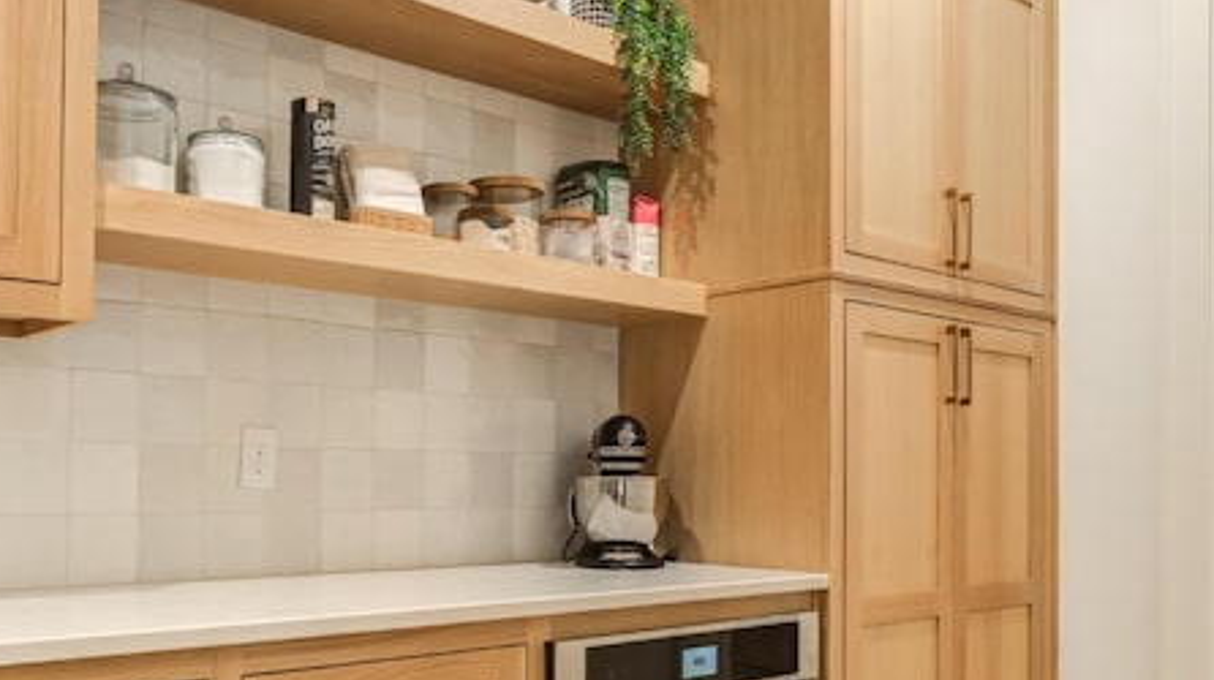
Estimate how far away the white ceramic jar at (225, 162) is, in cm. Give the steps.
Opposite edges: (225, 116), (225, 203)
Physical size ~ 15.4 cm
Size in the image = 203 - 116 = 87 px
Focal length ~ 1090 px
Distance from the camera = focal length * physical size / size in the image = 1090 * 15.4 / 87 = 192.9 cm
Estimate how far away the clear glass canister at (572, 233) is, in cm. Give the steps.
Opposite edges: (540, 236), (596, 236)
Physical size ~ 12.8 cm
Size in the image = 596 - 540 = 56 px
Distance from the camera = focal length * physical size / size in the image = 1090 * 12.8 / 56 = 249.1 cm
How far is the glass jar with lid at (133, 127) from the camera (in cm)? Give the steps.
Opposite edges: (128, 62), (128, 187)
Physical size ~ 21.4 cm
Size in the image = 187 - 62 = 125 px
Distance from the camera = focal length * physical size / size in the image = 1090 * 21.4 / 125 = 186.6 cm
